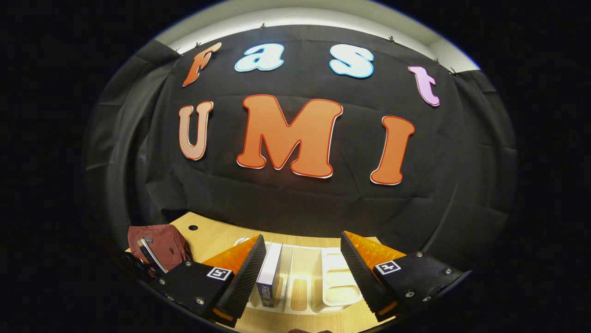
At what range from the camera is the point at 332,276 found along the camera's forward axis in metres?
0.269

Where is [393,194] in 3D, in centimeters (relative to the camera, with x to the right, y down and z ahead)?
(39.4, 10.9, 50.6)

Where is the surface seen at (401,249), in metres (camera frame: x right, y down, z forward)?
(0.613, 0.522, 0.586)

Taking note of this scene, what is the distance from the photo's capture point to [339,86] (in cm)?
43.0

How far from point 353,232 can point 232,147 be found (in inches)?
27.58

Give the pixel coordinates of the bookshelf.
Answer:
(337, 282)

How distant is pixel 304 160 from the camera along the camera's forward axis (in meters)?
0.500

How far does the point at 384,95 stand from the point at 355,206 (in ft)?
1.655

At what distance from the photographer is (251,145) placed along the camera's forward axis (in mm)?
510

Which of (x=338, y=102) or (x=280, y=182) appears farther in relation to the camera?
(x=280, y=182)

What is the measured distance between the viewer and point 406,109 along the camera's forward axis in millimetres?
410

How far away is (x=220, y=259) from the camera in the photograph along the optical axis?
0.085 metres

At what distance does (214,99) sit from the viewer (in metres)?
0.485

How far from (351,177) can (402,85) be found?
0.500m

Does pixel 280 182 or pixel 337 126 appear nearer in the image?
pixel 337 126

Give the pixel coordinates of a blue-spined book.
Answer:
[269,273]

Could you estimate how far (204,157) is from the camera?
559 mm

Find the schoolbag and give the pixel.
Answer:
[159, 240]

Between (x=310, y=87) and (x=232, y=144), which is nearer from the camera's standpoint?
(x=310, y=87)

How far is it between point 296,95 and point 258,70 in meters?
0.219
